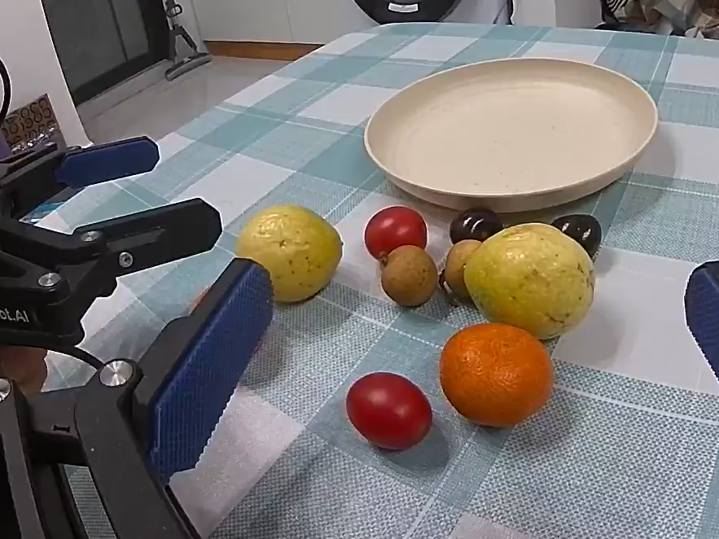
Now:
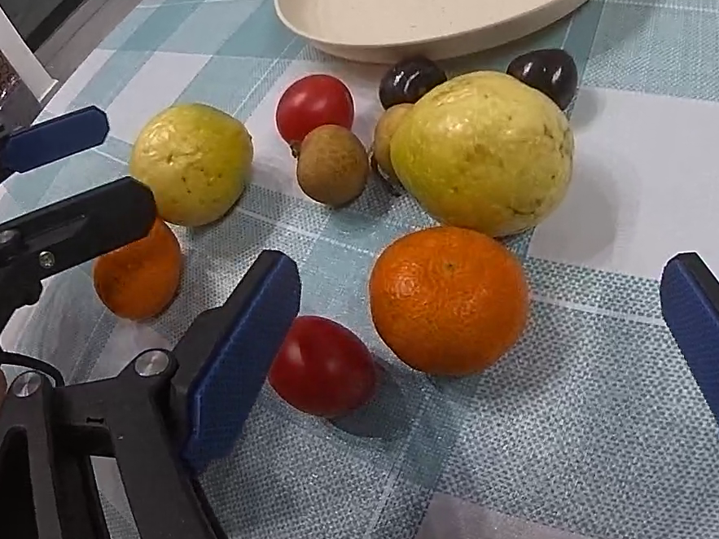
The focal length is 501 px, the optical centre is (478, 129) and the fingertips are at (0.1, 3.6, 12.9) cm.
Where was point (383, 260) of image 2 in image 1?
[455, 338]
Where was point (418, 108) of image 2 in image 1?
[490, 242]
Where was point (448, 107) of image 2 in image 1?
[514, 243]
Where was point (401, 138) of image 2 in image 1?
[475, 261]
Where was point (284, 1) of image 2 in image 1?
[372, 140]
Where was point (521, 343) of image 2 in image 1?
[541, 414]
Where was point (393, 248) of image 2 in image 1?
[466, 331]
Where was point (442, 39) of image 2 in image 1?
[502, 197]
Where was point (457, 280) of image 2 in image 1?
[509, 353]
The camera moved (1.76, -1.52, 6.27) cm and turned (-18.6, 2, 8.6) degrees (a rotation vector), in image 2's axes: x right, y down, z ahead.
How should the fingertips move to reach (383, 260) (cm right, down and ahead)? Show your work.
In image 1: (455, 338)
Lens distortion: too large to triangulate
Depth ≈ 12.3 cm
Right of the camera ≈ -2.4 cm
Down from the camera ≈ 3.4 cm
From the fingertips = (right, down, depth) − fingertips = (-2.4, 3.4, 12.3) − (0.1, 3.6, 12.9) = (-2.5, -0.2, -0.6) cm
Would the fingertips close on that exact spot? maybe
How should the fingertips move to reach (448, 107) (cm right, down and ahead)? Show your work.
In image 1: (514, 243)
Lens distortion: small
Without the rotation = (514, 243) rotated by (18.6, -2, -8.6) degrees = (500, 74)
Disparity in x = 500 − 448 = 52 px
Pixels from centre = 500 − 478 = 22 px
Depth = (focal length × move right − pixels from centre × move ahead) ÷ disparity = (501 × 1.76 − 22 × 6.27) ÷ 52 = (881.76 − 137.94) ÷ 52 = 743.82 ÷ 52 = 14.3 cm
Right of the camera = (x − centre x) × depth ÷ focal length = (448 − 478) × 14.3 ÷ 501 = -0.9 cm
Down from the camera = (y − centre y) × depth ÷ focal length = (107 − 129) × 14.3 ÷ 501 = -0.6 cm
From the fingertips = (right, down, depth) − fingertips = (-0.9, -0.6, 14.3) − (0.1, 3.6, 12.9) = (-1.0, -4.2, 1.4) cm
Would the fingertips close on that exact spot? no
